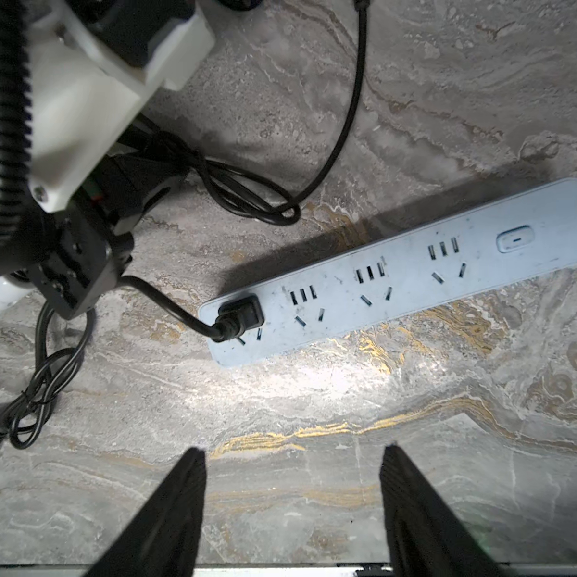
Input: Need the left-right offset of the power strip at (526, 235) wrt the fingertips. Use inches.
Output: 5 right
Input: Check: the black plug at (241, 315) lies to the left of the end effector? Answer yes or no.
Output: Yes.
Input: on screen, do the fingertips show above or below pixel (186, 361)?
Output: Below.
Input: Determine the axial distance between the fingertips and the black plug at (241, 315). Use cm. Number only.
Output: 10
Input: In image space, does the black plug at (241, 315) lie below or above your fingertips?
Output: Above.
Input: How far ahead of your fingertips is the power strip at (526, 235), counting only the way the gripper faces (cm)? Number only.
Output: 10
